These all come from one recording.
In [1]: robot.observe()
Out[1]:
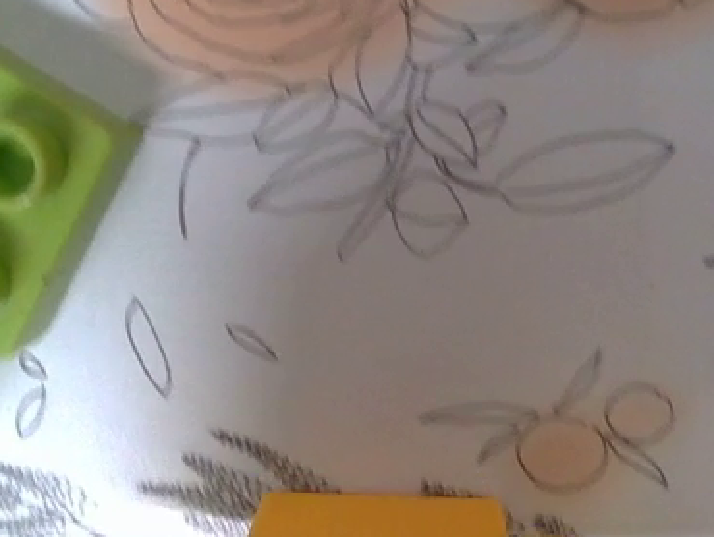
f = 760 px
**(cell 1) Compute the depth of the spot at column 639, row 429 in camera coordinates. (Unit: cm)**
Approximately 9.6 centimetres.

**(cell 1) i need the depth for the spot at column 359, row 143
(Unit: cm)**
Approximately 9.1 centimetres.

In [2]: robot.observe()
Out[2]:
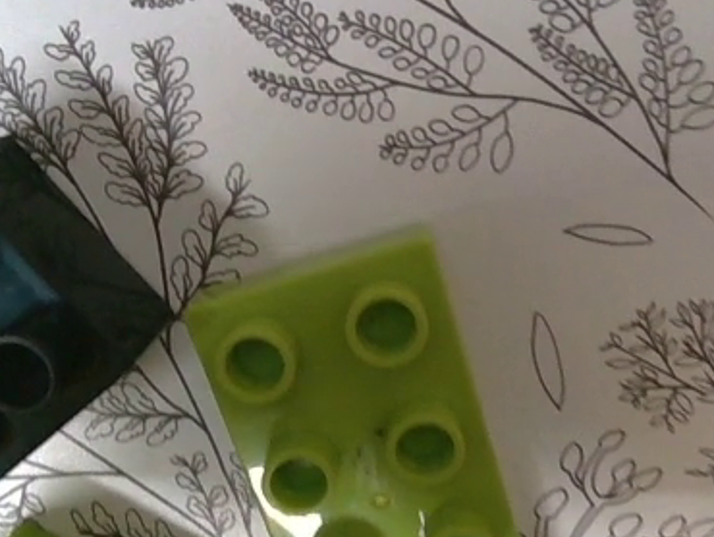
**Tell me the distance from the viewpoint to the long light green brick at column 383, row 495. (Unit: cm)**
Approximately 9.5 centimetres.

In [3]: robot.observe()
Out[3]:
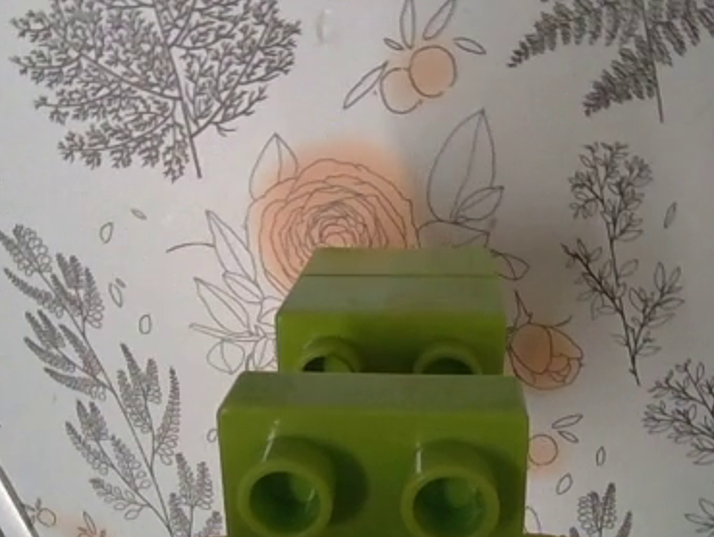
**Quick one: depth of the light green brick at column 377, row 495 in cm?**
Approximately 7.7 centimetres.

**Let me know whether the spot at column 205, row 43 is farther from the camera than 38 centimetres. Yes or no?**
No.

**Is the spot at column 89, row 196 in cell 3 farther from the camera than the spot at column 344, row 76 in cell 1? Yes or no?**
Yes.

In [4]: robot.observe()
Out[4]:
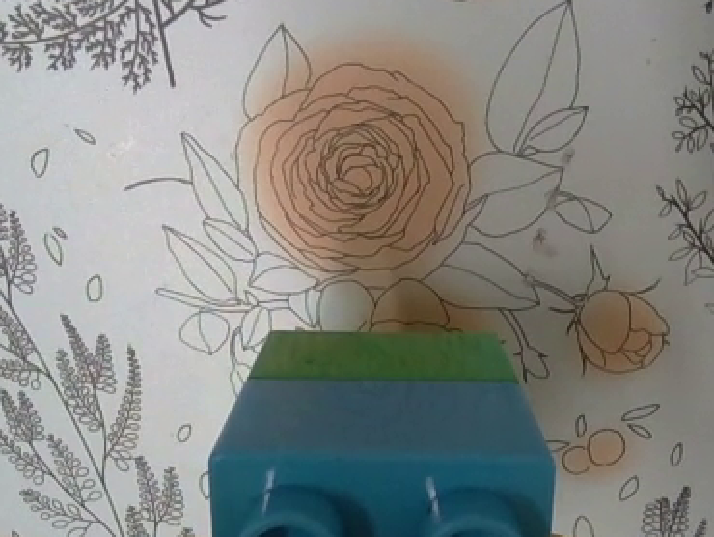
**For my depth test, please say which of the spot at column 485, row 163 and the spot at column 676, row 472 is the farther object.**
The spot at column 676, row 472.

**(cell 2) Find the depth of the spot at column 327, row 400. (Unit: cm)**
Approximately 9.3 centimetres.

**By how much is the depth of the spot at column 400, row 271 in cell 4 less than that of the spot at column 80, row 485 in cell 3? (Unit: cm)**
7.0 centimetres.

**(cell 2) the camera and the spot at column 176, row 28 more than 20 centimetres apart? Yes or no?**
No.

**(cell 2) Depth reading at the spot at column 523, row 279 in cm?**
Approximately 9.8 centimetres.

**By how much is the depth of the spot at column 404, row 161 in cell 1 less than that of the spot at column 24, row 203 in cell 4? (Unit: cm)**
4.4 centimetres.

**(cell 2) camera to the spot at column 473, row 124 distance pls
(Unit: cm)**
Approximately 9.4 centimetres.

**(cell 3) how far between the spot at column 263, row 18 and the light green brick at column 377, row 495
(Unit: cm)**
Approximately 11.8 centimetres.

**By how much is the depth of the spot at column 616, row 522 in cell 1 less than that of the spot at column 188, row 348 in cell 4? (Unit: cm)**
4.6 centimetres.

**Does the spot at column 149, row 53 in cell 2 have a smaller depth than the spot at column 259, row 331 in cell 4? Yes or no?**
Yes.

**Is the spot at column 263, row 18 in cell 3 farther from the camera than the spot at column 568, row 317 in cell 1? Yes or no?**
Yes.

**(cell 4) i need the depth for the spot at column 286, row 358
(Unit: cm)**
Approximately 9.8 centimetres.

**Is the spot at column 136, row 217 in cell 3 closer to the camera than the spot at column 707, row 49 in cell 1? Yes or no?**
No.

